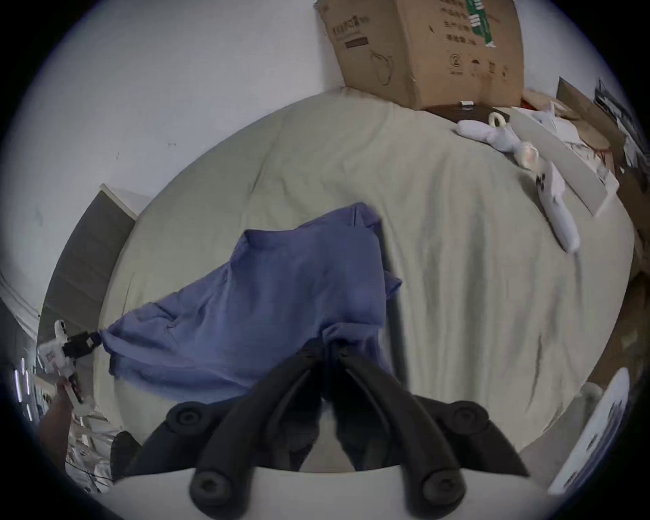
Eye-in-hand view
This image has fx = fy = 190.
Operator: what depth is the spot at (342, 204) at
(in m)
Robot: Relative to the camera, the spot at (342, 204) sits at a depth of 0.235m.
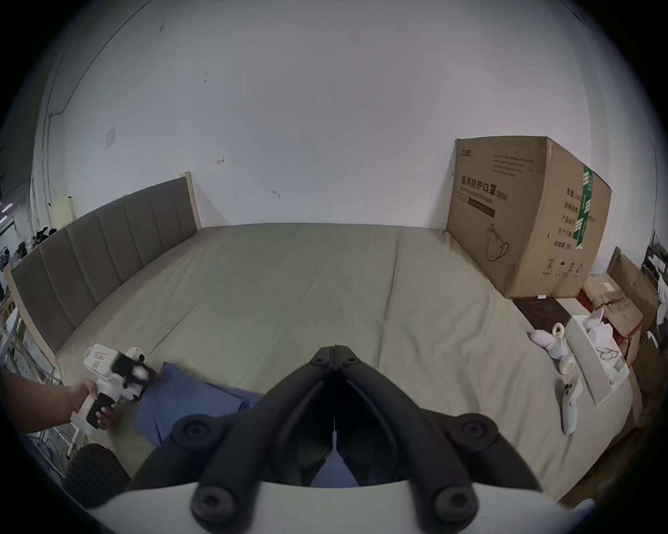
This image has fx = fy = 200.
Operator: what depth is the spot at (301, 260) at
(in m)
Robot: Relative to the camera, the spot at (301, 260) sits at a depth of 0.684m.
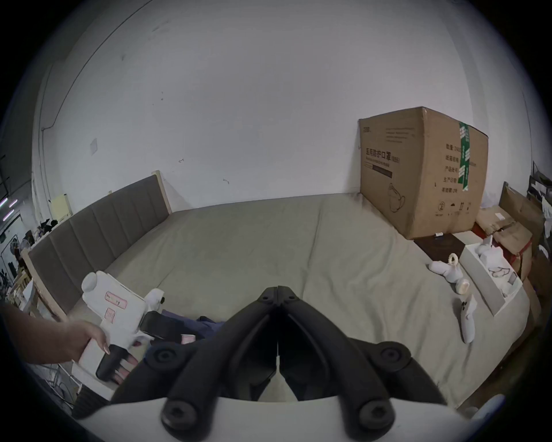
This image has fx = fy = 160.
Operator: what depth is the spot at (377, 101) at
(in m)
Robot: Relative to the camera, the spot at (377, 101) sits at a depth of 0.740m.
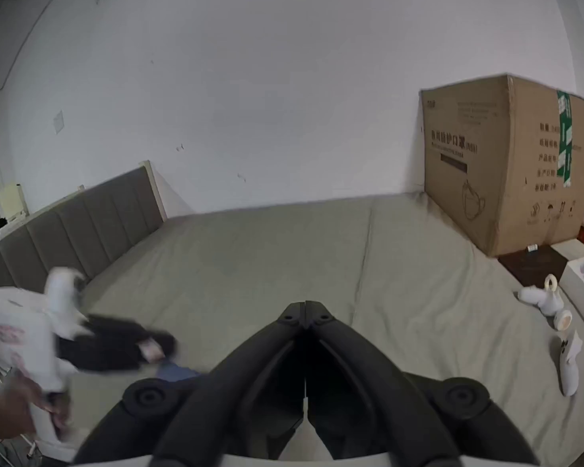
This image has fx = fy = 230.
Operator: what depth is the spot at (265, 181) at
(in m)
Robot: Relative to the camera, the spot at (265, 181) sits at a depth of 1.121m.
